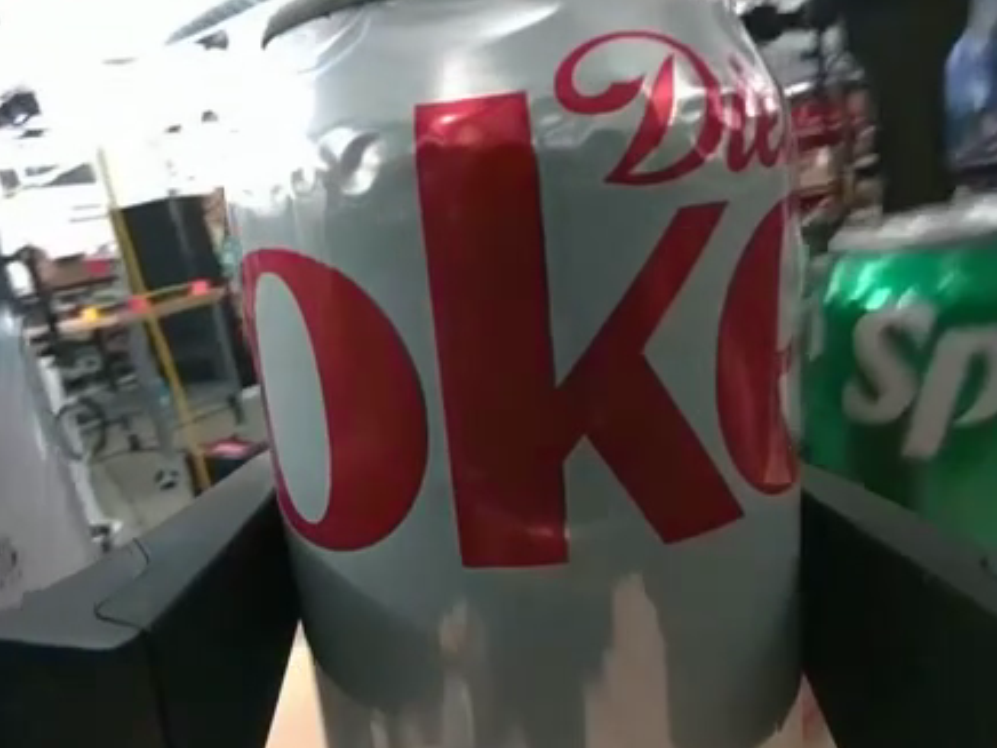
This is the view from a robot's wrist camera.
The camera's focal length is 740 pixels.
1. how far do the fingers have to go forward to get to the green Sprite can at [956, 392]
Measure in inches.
3.1 in from the fingertips.
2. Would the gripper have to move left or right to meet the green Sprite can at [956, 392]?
Looks like right.
